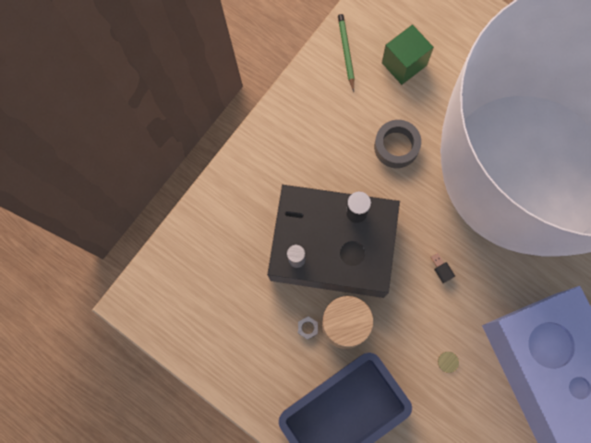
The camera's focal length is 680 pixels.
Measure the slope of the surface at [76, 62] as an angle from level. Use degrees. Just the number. 90
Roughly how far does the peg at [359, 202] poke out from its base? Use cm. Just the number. 4.0
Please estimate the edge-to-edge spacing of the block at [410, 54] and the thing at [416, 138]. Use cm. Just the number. 4.6
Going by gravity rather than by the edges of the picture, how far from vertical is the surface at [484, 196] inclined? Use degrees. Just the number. 1
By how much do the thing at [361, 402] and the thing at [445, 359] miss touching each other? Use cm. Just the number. 4.6
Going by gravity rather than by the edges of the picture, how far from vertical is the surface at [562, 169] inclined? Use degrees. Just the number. 90
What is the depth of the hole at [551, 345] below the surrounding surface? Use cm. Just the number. 0.8
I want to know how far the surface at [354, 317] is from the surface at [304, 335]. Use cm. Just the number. 7.2
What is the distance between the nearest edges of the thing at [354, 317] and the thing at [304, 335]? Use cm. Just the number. 0.5
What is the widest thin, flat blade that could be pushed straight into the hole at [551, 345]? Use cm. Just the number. 4.1
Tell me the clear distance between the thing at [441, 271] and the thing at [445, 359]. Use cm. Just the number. 6.7
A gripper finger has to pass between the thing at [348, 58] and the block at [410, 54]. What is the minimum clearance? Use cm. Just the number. 3.2
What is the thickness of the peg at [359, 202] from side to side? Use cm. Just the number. 2.0
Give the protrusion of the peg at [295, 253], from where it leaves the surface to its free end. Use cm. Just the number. 3.4
